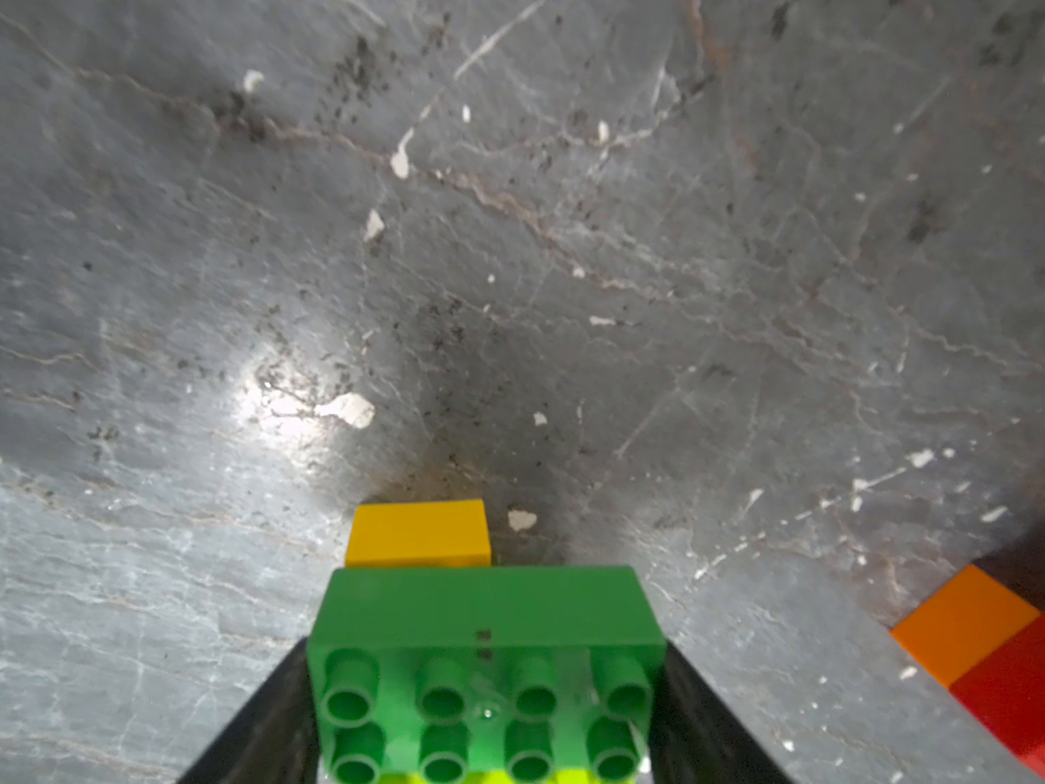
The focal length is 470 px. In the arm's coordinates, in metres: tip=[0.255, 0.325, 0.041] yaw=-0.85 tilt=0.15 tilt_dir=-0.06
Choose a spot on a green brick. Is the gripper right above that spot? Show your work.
Green brick: at (483, 605)
Where the gripper would land: (495, 661)
Gap right in the picture ≈ -0.003 m
Gap up in the picture ≈ 0.008 m
Picture right, in the arm's axes = (cos(yaw), sin(yaw)) = (cos(-0.85), sin(-0.85)) = (0.660, -0.751)
Picture up, in the arm's axes = (-sin(yaw), cos(yaw)) = (0.751, 0.660)
Move = gap right * picture right + gap up * picture up = -0.003 * (0.660, -0.751) + 0.008 * (0.751, 0.660) = (0.004, 0.008) m
Target = tip + move = (0.255, 0.325) + (0.004, 0.008) = (0.259, 0.333) m
Length of the move = sqrt(0.004^2 + 0.008^2) = 0.009 m
Lined up (within 0.02 m)? 0.009 < 0.02, so yes
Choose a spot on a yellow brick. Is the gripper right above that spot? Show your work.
Yellow brick: at (418, 532)
Where the gripper would land: (495, 661)
Gap right in the picture ≈ -0.016 m
Gap up in the picture ≈ 0.013 m
Picture right, in the arm's axes = (cos(yaw), sin(yaw)) = (cos(-0.85), sin(-0.85)) = (0.660, -0.751)
Picture up, in the arm's axes = (-sin(yaw), cos(yaw)) = (0.751, 0.660)
Move = gap right * picture right + gap up * picture up = -0.016 * (0.660, -0.751) + 0.013 * (0.751, 0.660) = (-0.001, 0.021) m
Target = tip + move = (0.255, 0.325) + (-0.001, 0.021) = (0.254, 0.346) m
Length of the move = sqrt((-0.001)^2 + 0.021^2) = 0.021 m
Lined up (within 0.02 m)? 0.021 >= 0.02, so no
